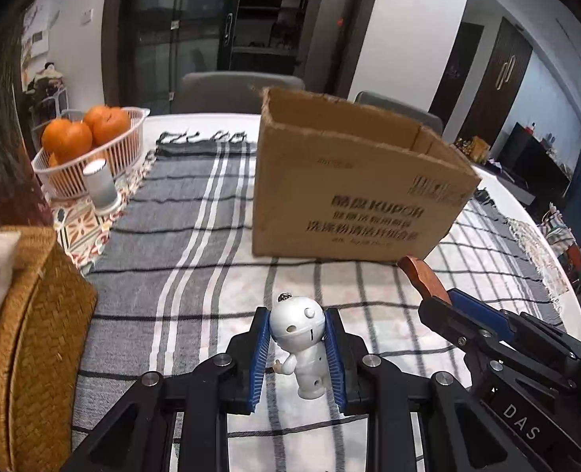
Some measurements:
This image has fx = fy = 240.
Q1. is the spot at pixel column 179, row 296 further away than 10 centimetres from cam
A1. yes

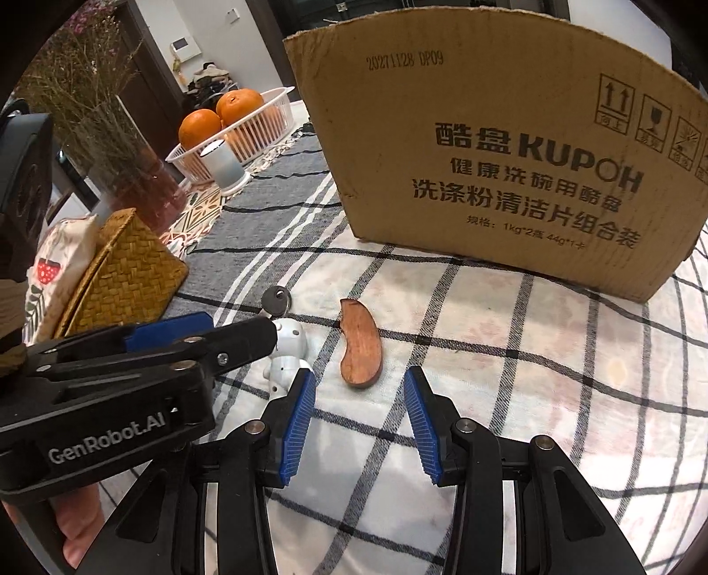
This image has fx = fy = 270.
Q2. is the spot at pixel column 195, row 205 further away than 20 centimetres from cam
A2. yes

